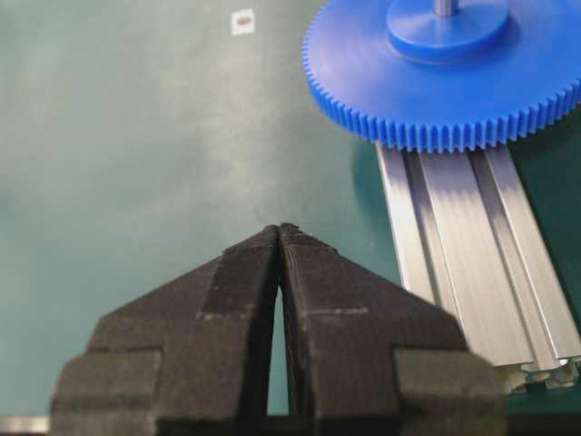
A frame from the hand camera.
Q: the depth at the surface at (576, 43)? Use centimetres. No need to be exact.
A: 28 centimetres
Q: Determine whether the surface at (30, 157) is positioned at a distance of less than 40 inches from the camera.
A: yep
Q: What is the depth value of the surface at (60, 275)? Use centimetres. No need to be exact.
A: 33 centimetres
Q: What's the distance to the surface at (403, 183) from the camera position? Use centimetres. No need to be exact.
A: 29 centimetres
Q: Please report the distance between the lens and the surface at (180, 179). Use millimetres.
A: 361 millimetres
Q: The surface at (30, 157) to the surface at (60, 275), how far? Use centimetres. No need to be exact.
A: 12 centimetres
